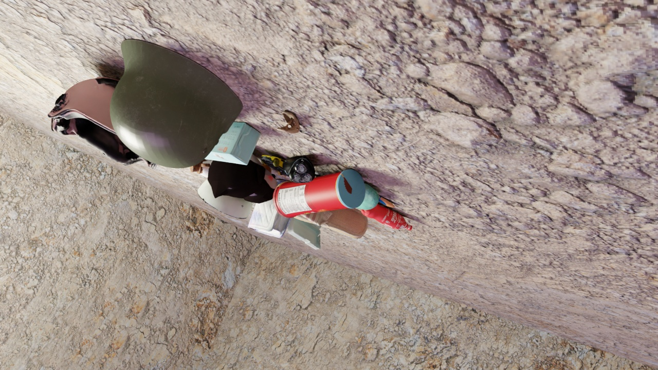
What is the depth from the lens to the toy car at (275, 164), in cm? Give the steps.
Edges: (261, 155), (287, 175)
Actual size parallel to the image plane ≈ 7.8 cm
Size in the image = √((287 - 261)² + (175 - 155)²) = 33 px
Focal length ≈ 470 px
Distance = focal length × actual size / size in the image = 470 × 7.8 / 33 = 111.1 cm
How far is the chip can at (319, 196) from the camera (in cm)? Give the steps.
Edges: (274, 204), (365, 184)
Actual size parallel to the image plane ≈ 20.4 cm
Size in the image = √((365 - 274)² + (204 - 184)²) = 93 px
Distance = focal length × actual size / size in the image = 470 × 20.4 / 93 = 103.1 cm
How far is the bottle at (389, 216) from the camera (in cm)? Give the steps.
Edges: (364, 209), (409, 230)
Actual size parallel to the image plane ≈ 12.5 cm
Size in the image = √((409 - 364)² + (230 - 209)²) = 50 px
Distance = focal length × actual size / size in the image = 470 × 12.5 / 50 = 117.5 cm
